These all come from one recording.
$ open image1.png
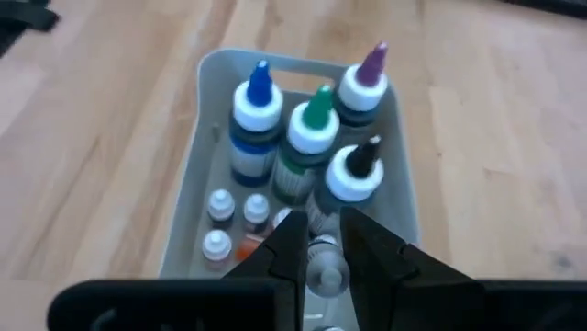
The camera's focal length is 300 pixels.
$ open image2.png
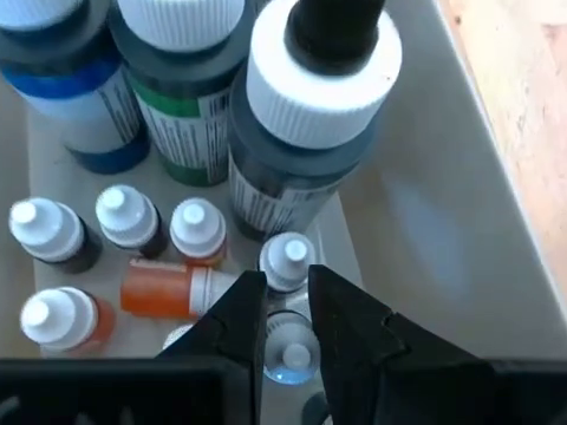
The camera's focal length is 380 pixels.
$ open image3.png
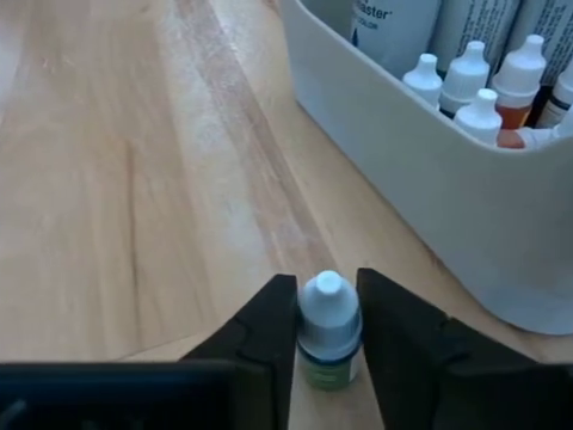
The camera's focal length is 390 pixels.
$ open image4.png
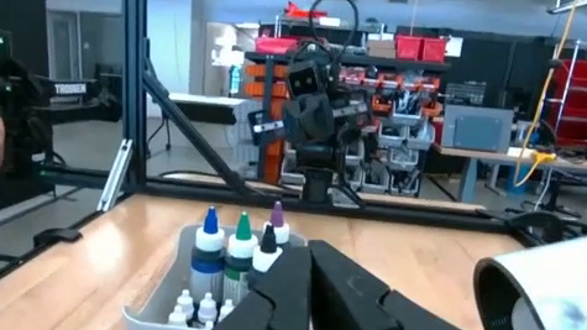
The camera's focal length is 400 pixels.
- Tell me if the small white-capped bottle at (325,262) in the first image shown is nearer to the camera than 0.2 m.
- yes
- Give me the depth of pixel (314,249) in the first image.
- 0.093 m
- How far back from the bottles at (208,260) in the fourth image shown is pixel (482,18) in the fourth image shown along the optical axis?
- 4.397 m
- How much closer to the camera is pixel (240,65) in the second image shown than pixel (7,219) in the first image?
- 0.119 m
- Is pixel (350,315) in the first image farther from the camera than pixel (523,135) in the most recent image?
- no
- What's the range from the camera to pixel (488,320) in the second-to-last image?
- 0.129 m
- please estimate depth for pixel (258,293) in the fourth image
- 0.071 m
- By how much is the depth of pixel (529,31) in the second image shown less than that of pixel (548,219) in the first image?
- 0.064 m
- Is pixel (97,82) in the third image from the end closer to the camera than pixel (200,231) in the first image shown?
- yes
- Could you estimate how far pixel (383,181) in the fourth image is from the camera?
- 2.302 m
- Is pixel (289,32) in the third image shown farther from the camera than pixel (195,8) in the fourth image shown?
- no
